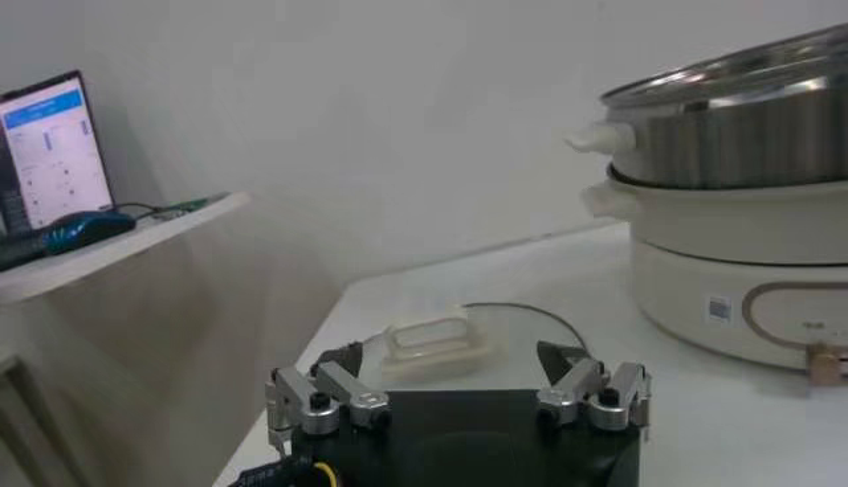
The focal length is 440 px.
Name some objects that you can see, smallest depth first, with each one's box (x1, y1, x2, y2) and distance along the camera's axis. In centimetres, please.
1. stainless steel steamer pot: [567, 24, 848, 189]; 26.1 cm
2. white electric cooker: [566, 25, 848, 384]; 29.2 cm
3. white plastic handle: [564, 122, 636, 155]; 36.2 cm
4. white shelf: [0, 193, 250, 304]; 37.2 cm
5. white plastic handle: [580, 181, 643, 221]; 40.1 cm
6. white plastic handle: [384, 318, 480, 360]; 42.9 cm
7. black computer mouse: [41, 210, 136, 254]; 49.6 cm
8. laptop: [0, 71, 114, 236]; 74.9 cm

